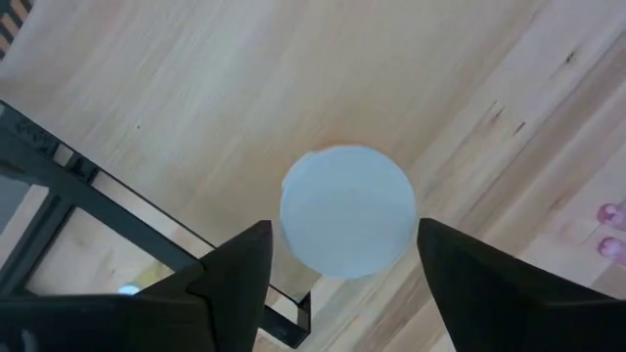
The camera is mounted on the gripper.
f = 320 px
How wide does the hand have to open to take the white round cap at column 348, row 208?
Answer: 0.044 meters
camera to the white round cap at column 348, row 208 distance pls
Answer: 0.103 meters
